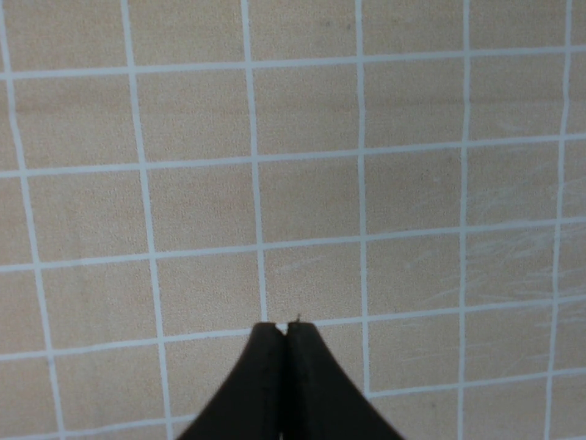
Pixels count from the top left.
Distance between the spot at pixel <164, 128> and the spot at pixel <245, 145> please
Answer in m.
It comes to 0.034 m.
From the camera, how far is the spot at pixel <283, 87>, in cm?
Its depth is about 23.0 cm.
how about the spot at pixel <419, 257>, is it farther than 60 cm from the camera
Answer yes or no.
no
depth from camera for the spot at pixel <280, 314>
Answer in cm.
Close to 24.9 cm.
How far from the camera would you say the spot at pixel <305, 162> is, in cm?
Roughly 23.8 cm from the viewpoint.
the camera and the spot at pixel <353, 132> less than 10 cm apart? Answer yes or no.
no
